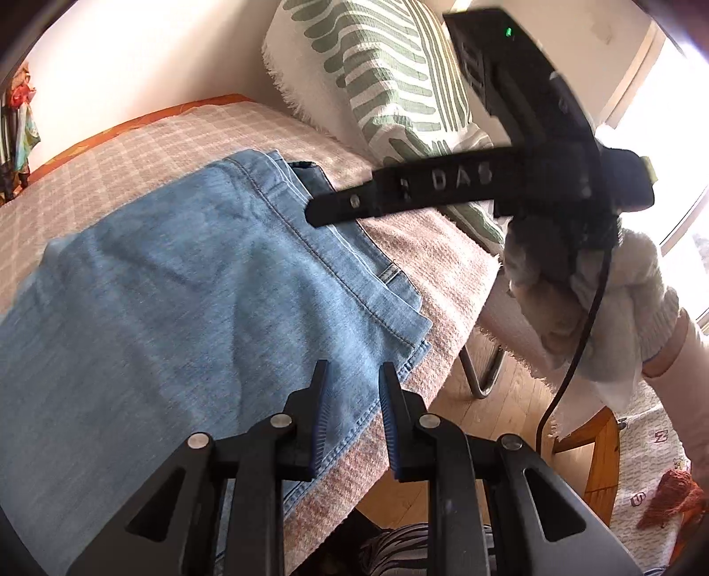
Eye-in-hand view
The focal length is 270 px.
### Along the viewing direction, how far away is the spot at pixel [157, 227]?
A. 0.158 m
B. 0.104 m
A. 0.158 m

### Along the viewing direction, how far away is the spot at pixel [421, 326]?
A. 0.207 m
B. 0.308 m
A. 0.207 m

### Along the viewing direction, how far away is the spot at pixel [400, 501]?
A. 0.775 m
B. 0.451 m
B. 0.451 m

